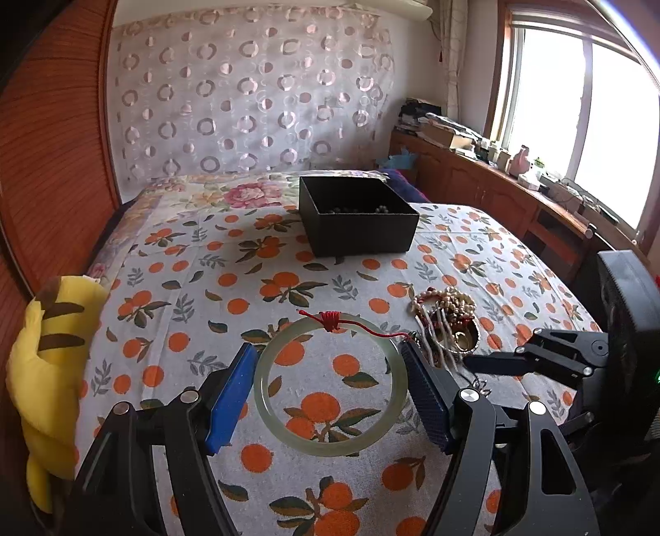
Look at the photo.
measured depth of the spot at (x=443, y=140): 1514 mm
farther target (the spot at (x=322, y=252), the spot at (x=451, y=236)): The spot at (x=451, y=236)
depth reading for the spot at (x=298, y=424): 153 mm
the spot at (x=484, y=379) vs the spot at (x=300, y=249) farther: The spot at (x=300, y=249)
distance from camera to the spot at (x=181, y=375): 166 mm
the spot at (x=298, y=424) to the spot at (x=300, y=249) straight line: 206 mm
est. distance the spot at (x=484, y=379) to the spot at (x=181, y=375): 258 mm
